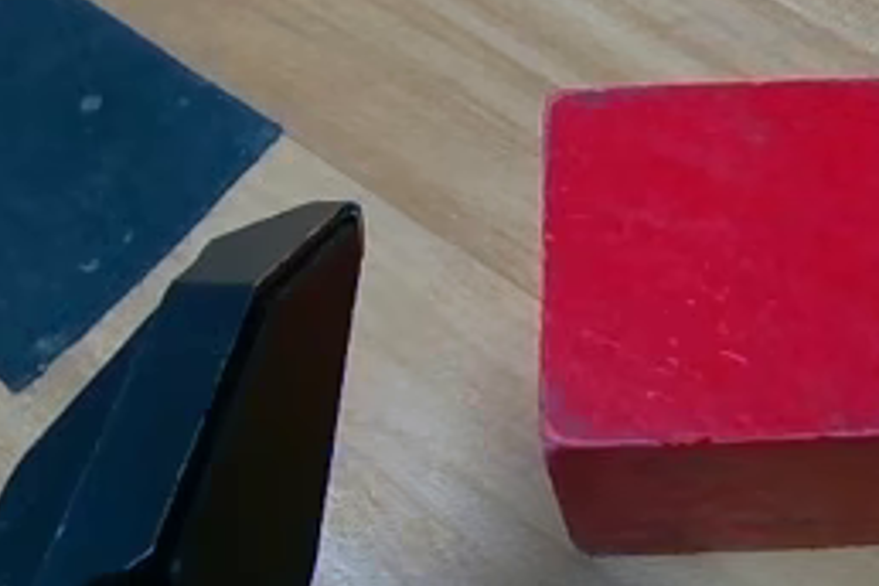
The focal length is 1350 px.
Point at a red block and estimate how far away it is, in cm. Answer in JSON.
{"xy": [747, 267], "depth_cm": 12.9}
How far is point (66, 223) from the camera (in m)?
0.181
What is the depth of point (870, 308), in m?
0.126
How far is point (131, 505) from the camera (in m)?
0.080
